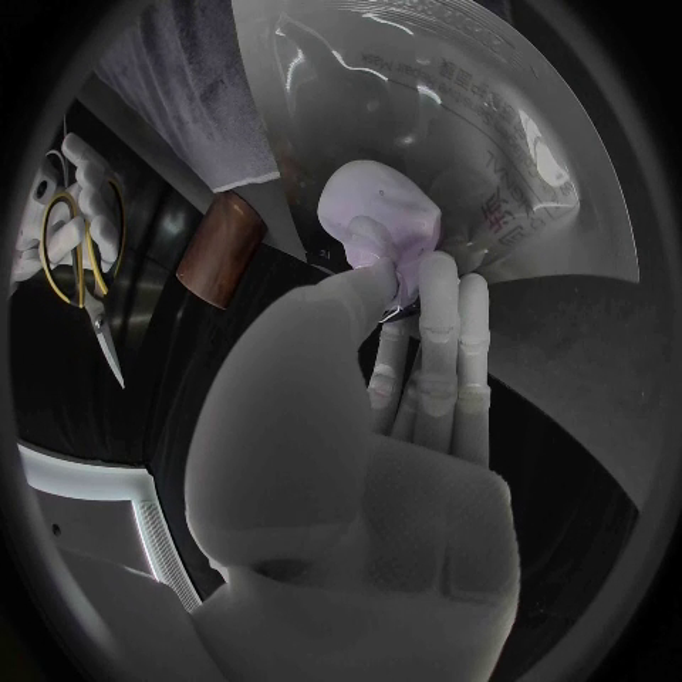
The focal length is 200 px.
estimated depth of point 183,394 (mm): 932
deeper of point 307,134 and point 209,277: point 209,277
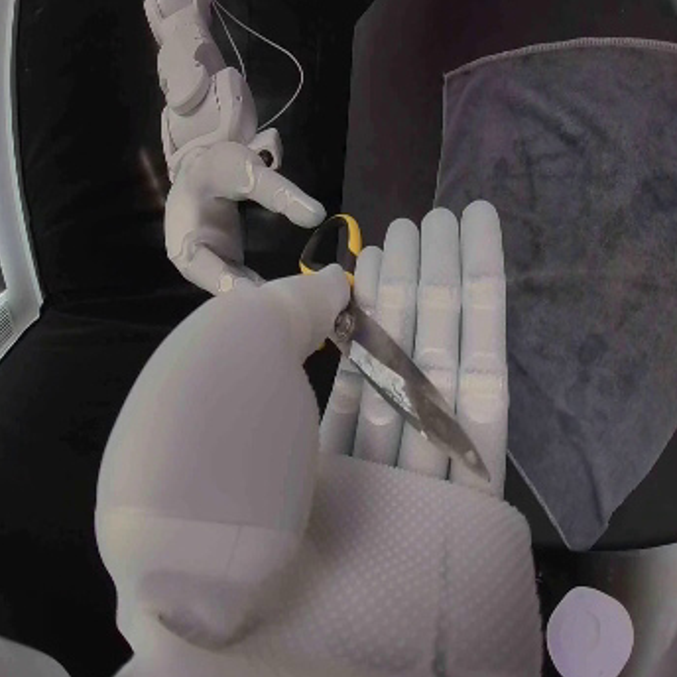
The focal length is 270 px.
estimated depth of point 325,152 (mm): 1011
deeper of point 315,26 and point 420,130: point 315,26
